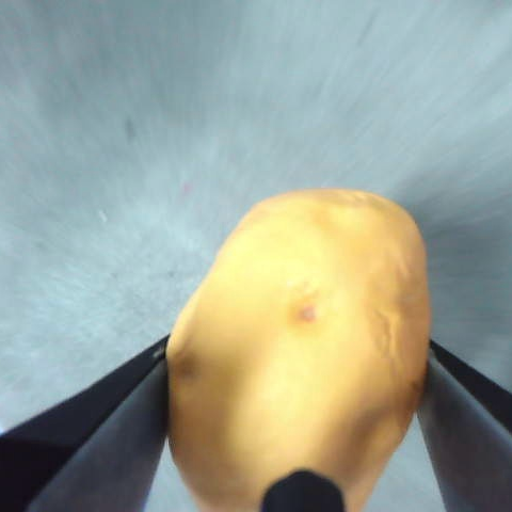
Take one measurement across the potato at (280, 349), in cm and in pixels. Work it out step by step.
Actual size ≈ 6.0 cm
Edge pixels: (168, 349), (427, 350)
Size in pixels = √((427 - 168)² + (350 - 349)²) = 259 px
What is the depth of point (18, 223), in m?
0.24
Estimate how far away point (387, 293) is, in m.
0.10
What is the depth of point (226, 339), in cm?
9.9
